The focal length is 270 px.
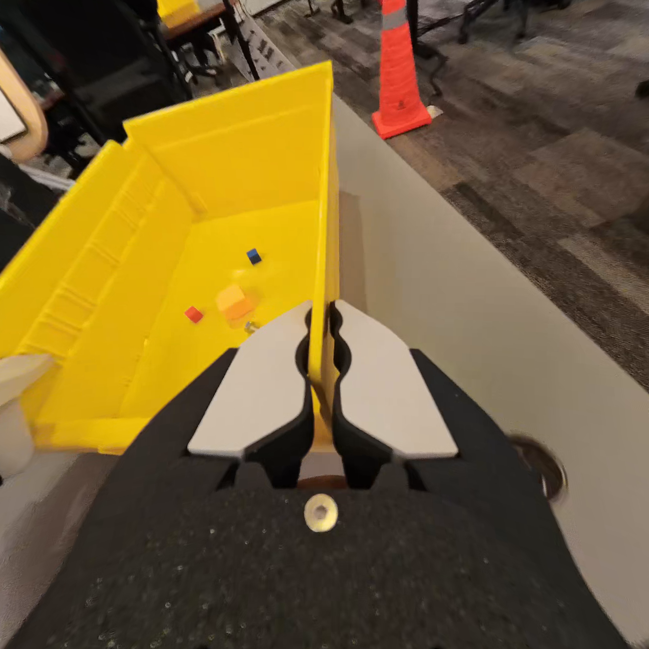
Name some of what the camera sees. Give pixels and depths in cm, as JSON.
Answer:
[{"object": "blue cube", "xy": [254, 256], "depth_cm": 26.8}, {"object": "yellow bin", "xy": [229, 148], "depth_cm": 27.7}, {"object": "round grommet", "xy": [541, 469], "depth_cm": 13.9}, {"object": "orange-yellow block", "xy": [235, 303], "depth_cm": 22.9}, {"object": "orange cone", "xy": [398, 73], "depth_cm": 141.9}, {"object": "red cube", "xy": [193, 313], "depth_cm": 24.6}]

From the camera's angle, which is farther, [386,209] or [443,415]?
[386,209]

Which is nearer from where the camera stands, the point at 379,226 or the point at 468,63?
the point at 379,226

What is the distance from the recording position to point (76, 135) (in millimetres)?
2129

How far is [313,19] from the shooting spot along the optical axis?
3.509 meters

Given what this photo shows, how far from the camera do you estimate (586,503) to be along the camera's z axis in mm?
128

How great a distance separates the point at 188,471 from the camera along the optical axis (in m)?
0.059

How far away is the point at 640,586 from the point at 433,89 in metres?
2.366

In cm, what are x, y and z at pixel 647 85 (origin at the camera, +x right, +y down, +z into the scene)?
(138.1, -102.3, 116.3)

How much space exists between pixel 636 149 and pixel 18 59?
3.963 metres

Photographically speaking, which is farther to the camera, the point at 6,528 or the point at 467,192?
the point at 467,192

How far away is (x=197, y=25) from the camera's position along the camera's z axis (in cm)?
163.5

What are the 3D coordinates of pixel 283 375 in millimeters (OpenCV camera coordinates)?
(-13, 16, 84)

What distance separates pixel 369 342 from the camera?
98mm

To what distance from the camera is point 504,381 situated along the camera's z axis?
0.164m

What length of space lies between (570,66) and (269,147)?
2.190 metres

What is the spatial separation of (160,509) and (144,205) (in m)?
0.307

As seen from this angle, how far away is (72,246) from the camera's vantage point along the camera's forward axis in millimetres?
208
